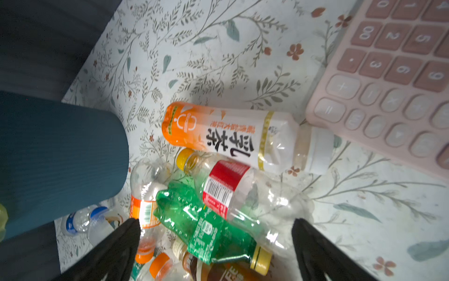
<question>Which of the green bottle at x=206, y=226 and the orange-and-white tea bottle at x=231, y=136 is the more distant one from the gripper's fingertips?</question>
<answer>the green bottle</answer>
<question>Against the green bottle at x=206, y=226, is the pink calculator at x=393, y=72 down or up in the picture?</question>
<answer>up</answer>
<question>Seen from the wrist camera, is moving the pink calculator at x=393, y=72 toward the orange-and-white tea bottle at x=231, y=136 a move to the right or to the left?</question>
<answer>left</answer>
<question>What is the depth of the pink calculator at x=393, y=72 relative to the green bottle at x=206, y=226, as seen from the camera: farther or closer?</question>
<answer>closer</answer>
